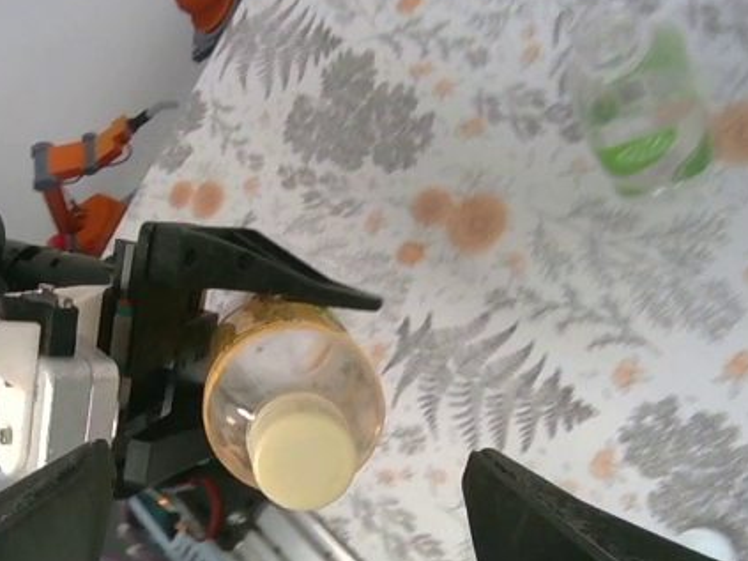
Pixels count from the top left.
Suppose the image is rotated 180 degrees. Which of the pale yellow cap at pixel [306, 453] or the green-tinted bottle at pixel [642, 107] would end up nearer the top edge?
the pale yellow cap
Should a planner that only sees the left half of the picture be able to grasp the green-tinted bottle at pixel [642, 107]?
no
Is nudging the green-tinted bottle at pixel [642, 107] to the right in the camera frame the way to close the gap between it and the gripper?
no
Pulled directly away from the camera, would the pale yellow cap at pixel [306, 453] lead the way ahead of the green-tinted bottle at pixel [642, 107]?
no
